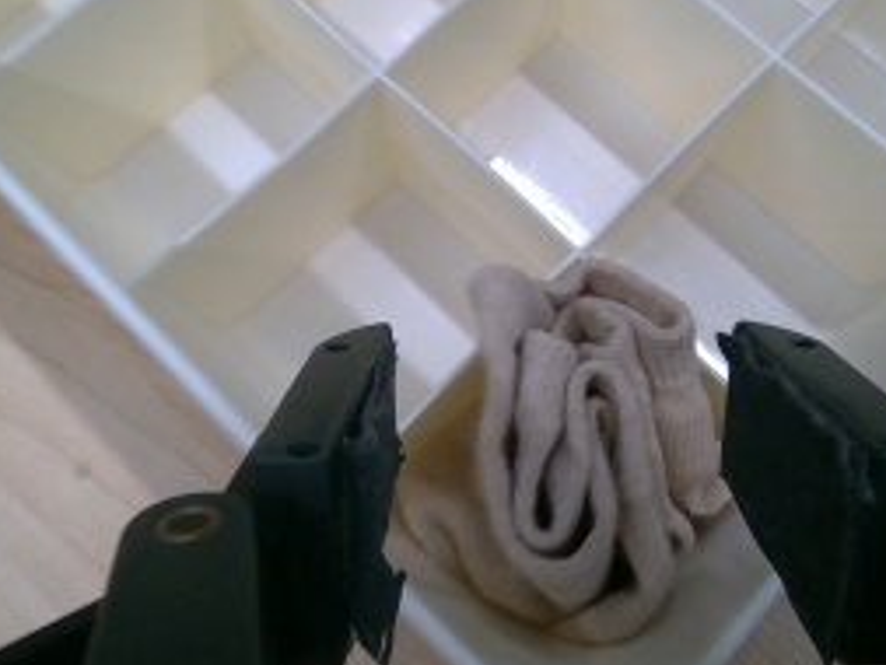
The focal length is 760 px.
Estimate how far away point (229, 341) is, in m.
0.192
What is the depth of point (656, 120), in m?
0.211
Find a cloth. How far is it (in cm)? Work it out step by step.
Position in the image: (555, 512)
Opposite edges: (522, 619), (638, 277)
Span in the image = √((638 − 522)² + (619 − 277)²) = 361 px
True span ≈ 6.2 cm
Depth = focal length × true span / span in the image = 760 × 6.2 / 361 = 13.1 cm
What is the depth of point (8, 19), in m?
0.212
